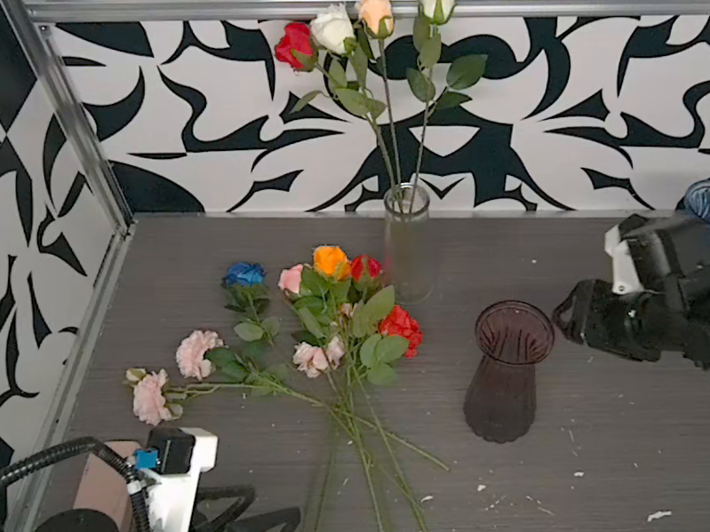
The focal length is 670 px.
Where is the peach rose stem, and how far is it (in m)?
(376, 11), 0.884 m
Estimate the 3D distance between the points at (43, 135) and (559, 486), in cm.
93.8
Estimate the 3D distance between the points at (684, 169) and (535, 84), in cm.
33.9
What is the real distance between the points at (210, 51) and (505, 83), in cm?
46.5
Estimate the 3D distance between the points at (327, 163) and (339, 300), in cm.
27.8
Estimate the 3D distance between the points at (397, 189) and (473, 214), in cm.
33.4
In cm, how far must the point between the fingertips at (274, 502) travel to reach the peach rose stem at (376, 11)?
62.3
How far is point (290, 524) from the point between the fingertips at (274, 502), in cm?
4.0
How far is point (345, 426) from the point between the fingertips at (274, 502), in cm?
31.9
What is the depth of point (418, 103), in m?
0.95
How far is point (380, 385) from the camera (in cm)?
100.8
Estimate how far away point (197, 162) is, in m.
1.20
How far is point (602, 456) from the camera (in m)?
0.94
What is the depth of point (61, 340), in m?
1.10
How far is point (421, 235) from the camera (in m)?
1.05
